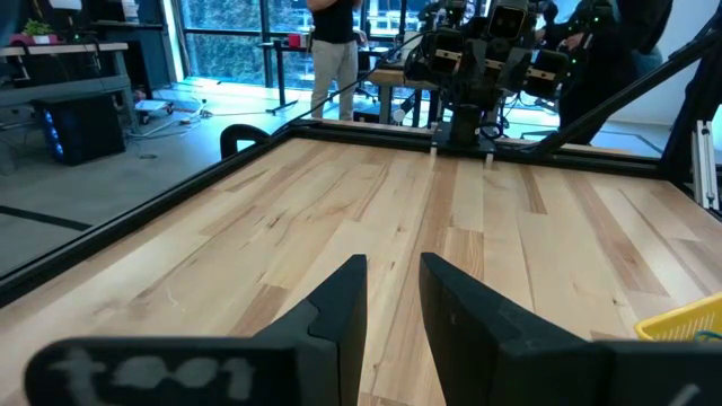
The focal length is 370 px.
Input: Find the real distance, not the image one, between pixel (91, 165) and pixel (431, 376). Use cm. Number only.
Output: 357.1
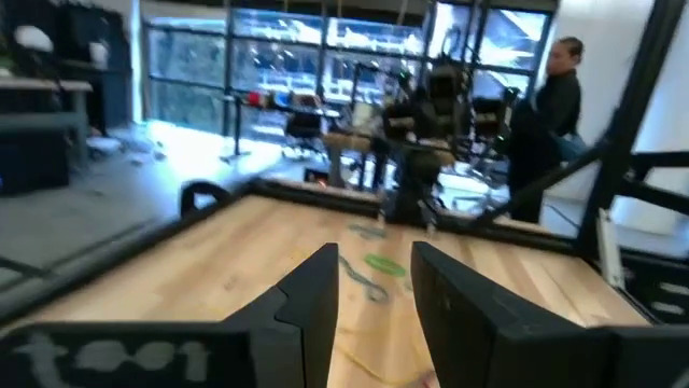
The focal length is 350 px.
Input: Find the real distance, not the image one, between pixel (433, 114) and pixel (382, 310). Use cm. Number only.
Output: 31.7
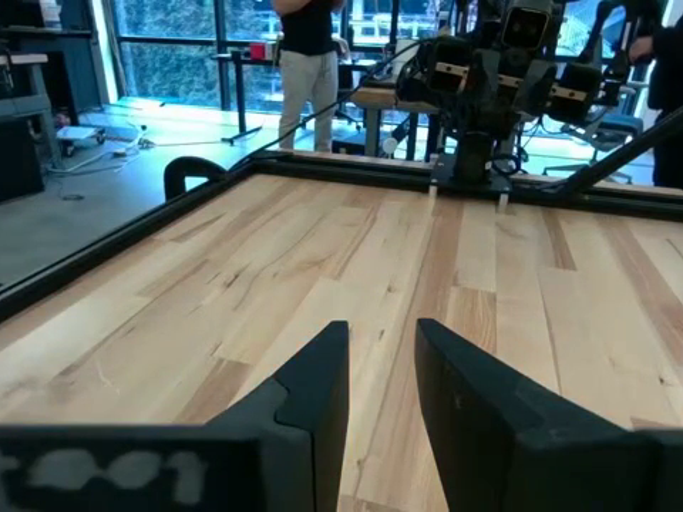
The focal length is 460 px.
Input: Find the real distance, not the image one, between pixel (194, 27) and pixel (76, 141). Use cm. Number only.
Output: 152.7
